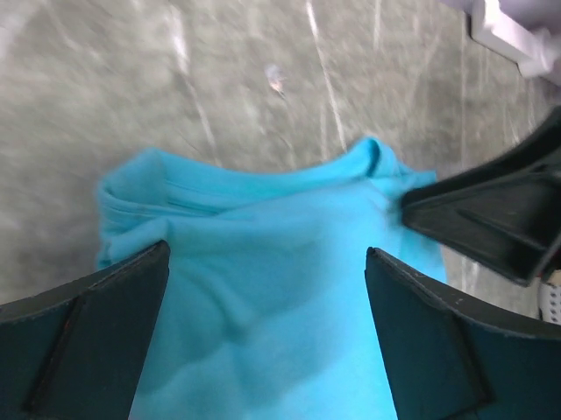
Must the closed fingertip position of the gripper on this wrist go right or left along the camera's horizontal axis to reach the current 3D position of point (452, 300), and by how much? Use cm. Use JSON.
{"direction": "right", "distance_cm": 5.0}

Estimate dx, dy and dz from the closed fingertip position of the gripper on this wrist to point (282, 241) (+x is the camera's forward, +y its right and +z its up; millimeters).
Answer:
(34, 8, 2)

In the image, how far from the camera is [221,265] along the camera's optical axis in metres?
0.166

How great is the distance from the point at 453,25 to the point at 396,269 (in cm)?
34.4

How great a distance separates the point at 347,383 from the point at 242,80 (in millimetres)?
185

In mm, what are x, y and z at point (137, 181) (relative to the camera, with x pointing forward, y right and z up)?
(146, -60, 13)

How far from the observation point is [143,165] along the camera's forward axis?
0.486 feet

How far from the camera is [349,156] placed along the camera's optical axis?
232 millimetres

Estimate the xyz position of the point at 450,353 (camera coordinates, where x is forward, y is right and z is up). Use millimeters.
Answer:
(75, 38, -31)

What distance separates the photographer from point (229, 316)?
16.6cm

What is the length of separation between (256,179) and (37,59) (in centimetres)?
10.6

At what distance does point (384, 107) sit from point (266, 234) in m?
0.159

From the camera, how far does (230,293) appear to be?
6.56 inches

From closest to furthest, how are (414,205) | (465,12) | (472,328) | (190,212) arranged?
(472,328)
(190,212)
(414,205)
(465,12)

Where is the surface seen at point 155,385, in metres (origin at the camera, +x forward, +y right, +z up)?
(0.145, -0.053, -0.074)

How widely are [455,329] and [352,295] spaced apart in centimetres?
13.9

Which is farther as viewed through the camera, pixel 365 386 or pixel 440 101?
pixel 440 101

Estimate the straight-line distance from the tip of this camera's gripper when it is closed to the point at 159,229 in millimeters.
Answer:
46

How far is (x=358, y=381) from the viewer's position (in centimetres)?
20.6

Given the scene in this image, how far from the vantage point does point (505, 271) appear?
0.647 ft

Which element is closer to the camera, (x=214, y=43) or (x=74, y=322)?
(x=74, y=322)

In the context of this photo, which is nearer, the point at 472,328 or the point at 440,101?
the point at 472,328

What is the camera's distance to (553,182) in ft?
0.594

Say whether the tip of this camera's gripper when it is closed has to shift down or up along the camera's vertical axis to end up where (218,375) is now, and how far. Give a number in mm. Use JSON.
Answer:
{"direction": "down", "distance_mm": 59}

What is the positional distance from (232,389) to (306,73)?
187mm

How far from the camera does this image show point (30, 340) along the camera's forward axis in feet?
0.222

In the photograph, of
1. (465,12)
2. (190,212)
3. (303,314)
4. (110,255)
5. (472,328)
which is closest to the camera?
(472,328)
